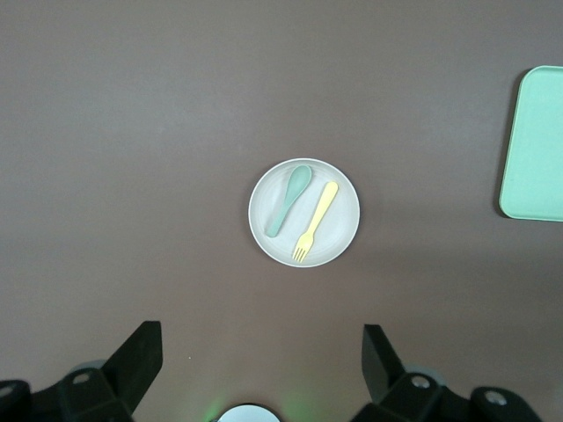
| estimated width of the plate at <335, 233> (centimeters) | 20.2 |
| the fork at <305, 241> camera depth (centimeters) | 63.6 |
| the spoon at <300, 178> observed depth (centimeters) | 61.3 |
